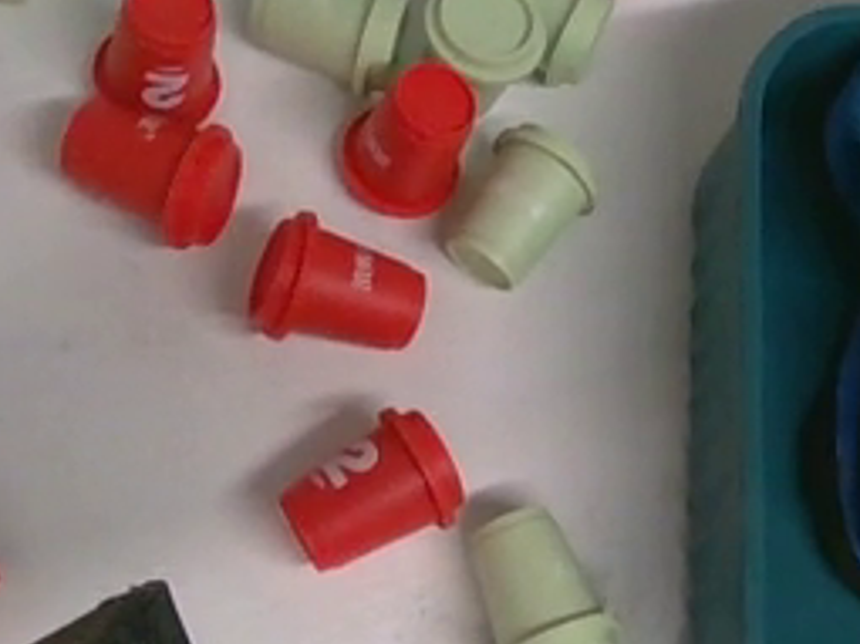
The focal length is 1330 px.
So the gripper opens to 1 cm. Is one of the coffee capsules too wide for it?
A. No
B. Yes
B

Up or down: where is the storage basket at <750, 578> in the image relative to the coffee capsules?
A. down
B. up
A

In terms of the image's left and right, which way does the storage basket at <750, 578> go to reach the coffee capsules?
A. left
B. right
A

